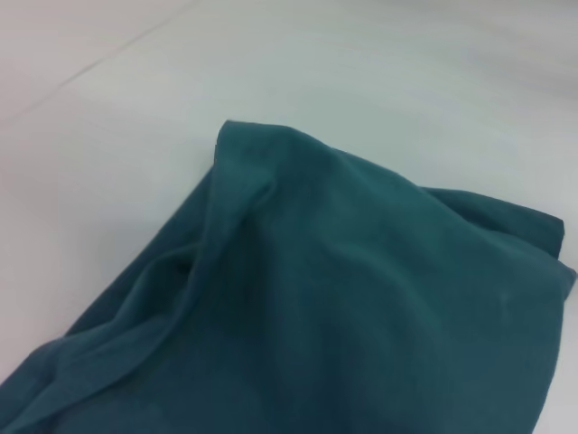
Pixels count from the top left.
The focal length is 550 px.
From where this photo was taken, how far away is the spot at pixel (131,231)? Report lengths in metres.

About 0.369 m.

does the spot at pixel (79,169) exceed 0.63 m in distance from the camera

No.

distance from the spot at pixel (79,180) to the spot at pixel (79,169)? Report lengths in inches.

About 0.5 in.

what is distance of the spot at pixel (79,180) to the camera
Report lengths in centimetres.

About 39.8 cm.

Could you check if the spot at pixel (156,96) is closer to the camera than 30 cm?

No.

